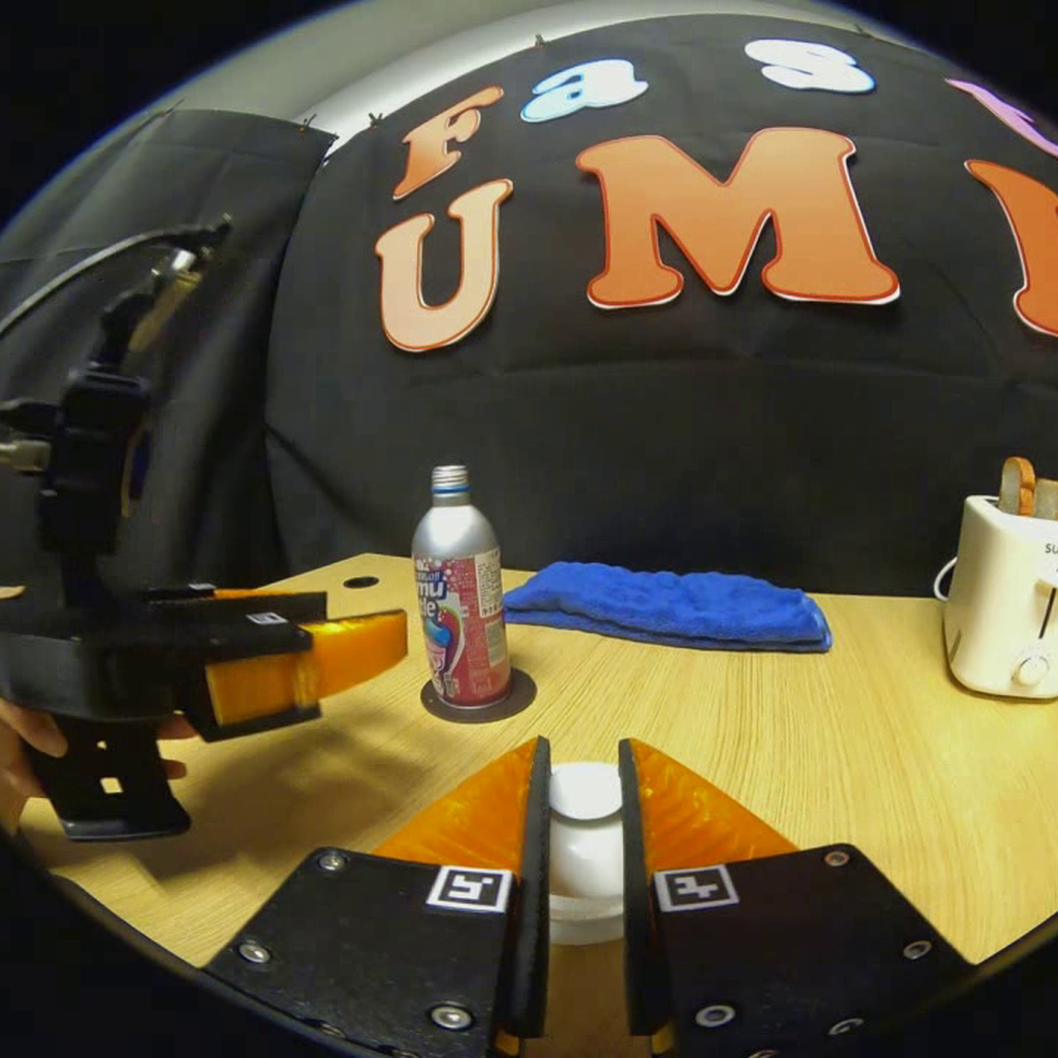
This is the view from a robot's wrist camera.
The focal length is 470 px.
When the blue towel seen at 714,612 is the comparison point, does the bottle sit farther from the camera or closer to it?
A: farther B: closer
B
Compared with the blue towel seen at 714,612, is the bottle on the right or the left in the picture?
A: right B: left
B
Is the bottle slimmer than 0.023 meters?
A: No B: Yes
A
